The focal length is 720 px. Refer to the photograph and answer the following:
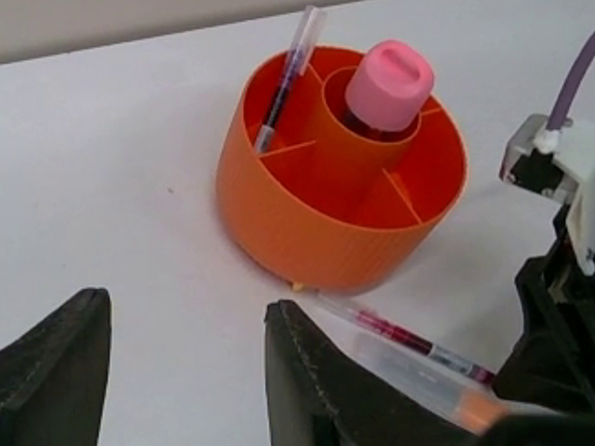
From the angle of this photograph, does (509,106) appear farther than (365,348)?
Yes

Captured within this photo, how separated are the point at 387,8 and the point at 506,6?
0.147 meters

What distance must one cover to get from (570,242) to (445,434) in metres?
0.337

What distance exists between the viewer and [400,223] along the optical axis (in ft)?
1.448

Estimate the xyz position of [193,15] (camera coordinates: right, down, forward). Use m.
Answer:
(-0.087, -0.173, 0.593)

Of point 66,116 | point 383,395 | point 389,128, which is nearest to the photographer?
point 383,395

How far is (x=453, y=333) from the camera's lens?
1.675ft

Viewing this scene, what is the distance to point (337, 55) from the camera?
49.5 centimetres

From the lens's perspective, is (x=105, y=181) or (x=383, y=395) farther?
(x=105, y=181)

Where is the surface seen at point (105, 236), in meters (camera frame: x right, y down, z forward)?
(-0.126, 0.009, 0.462)

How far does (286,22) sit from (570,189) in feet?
1.130

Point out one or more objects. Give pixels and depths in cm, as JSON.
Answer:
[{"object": "leaning pen", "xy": [286, 88], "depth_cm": 46.9}]

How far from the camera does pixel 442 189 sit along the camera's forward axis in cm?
48.4

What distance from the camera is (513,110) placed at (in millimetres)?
676

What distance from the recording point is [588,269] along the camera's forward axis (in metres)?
0.383

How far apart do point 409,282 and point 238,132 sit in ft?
0.574

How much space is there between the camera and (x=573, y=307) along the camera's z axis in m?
0.384

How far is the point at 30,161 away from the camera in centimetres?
47.5
